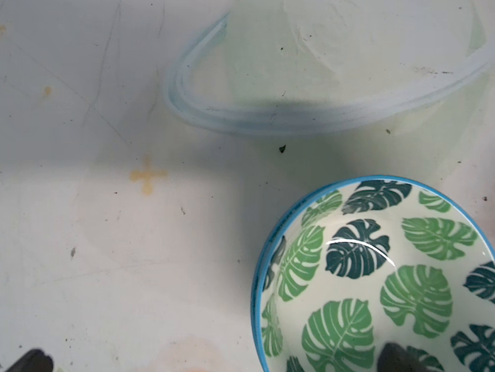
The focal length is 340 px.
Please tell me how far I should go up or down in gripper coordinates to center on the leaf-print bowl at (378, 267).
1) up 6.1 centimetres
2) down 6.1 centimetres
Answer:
2
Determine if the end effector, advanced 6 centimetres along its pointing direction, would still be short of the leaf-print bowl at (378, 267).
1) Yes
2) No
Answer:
1
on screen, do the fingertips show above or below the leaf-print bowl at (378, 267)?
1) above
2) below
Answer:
2
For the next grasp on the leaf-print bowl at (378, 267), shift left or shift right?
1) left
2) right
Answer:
2
